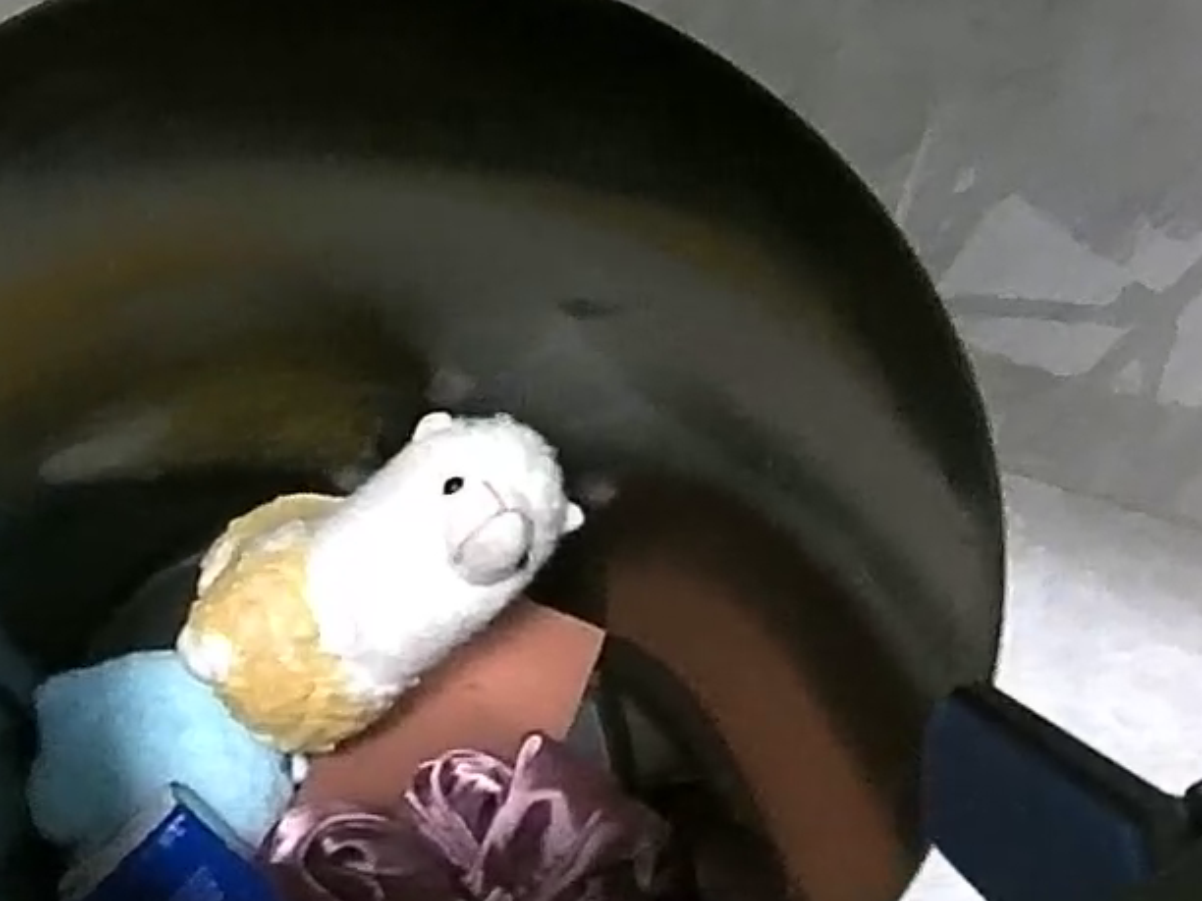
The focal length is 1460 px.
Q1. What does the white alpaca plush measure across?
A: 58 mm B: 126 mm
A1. A

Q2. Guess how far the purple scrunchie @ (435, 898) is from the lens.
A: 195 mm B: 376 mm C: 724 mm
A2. B

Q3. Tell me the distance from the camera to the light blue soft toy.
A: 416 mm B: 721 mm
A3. A

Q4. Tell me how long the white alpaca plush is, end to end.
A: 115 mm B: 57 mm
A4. A

